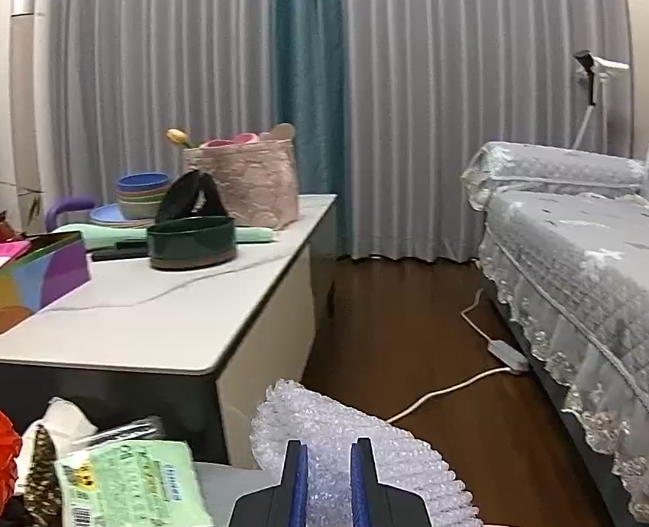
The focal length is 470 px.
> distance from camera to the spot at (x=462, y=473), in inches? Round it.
31 in
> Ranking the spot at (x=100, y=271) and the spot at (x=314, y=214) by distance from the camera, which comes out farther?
The spot at (x=314, y=214)
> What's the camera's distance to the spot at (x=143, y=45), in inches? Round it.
82 in
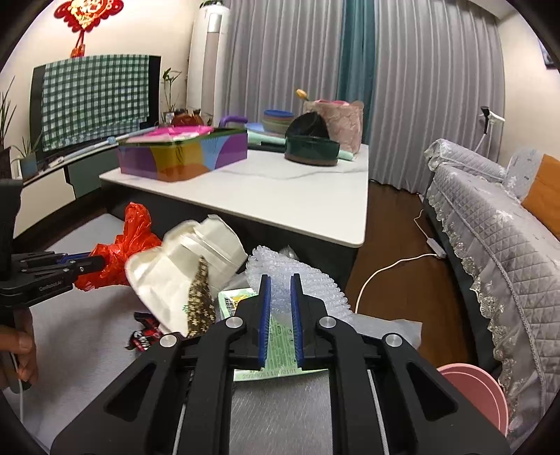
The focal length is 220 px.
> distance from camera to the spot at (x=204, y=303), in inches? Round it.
8 in
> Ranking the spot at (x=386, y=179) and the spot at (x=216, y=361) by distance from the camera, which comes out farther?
The spot at (x=386, y=179)
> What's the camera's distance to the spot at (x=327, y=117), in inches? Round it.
26 in
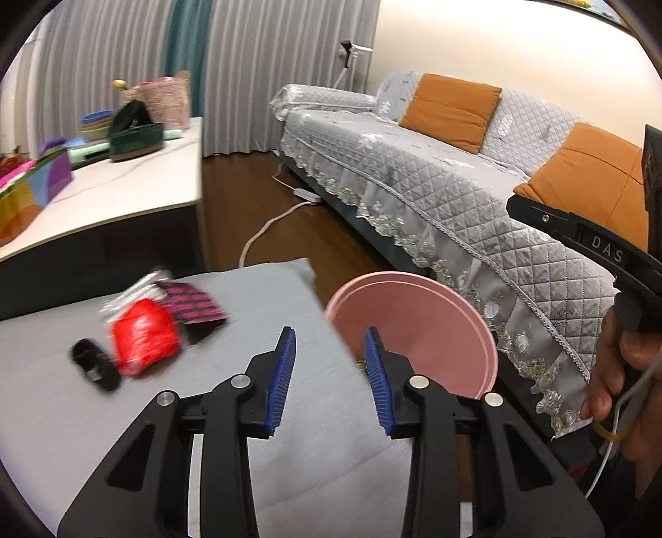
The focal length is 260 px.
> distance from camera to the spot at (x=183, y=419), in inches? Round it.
2 in
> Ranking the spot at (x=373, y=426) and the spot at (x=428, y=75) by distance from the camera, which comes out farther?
The spot at (x=428, y=75)
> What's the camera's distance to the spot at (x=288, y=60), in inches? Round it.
60 in
